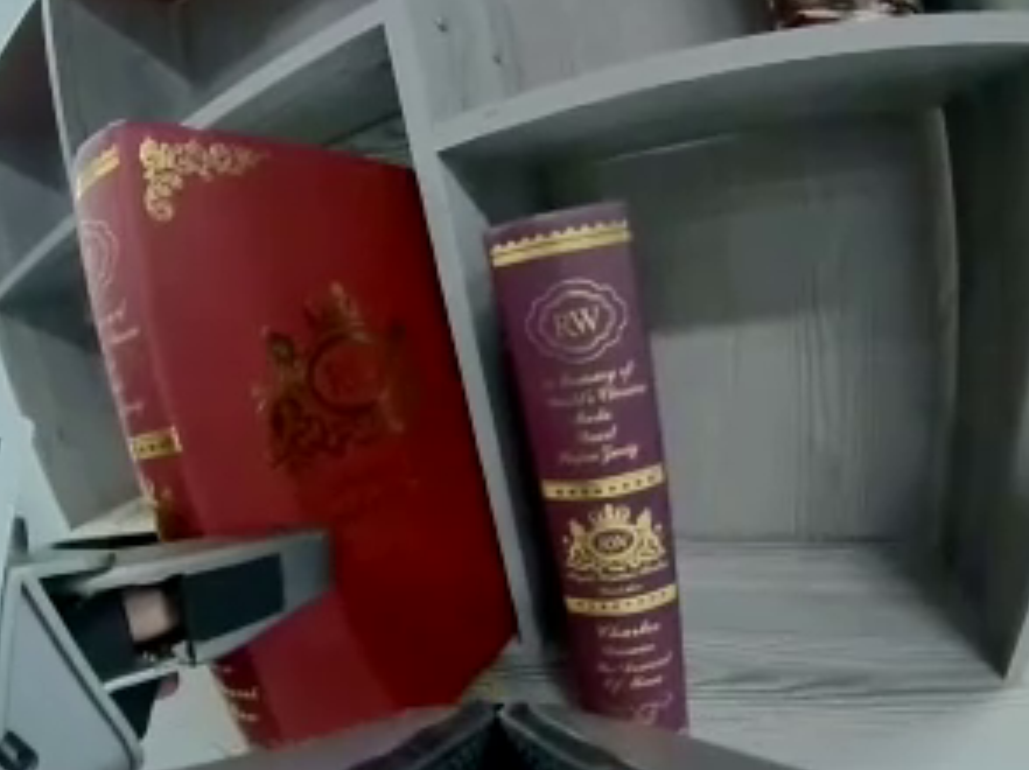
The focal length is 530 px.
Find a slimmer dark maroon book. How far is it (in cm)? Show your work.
Location: (589, 456)
Edges: (536, 482), (664, 463)
Size in pixels = √((664 − 536)² + (482 − 463)²) = 129 px
Real size ≈ 4.2 cm
Distance from the camera = focal length × real size / size in pixels = 530 × 4.2 / 129 = 17.3 cm
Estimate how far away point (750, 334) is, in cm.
30.4
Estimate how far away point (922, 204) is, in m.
0.236
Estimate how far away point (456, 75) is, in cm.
22.0
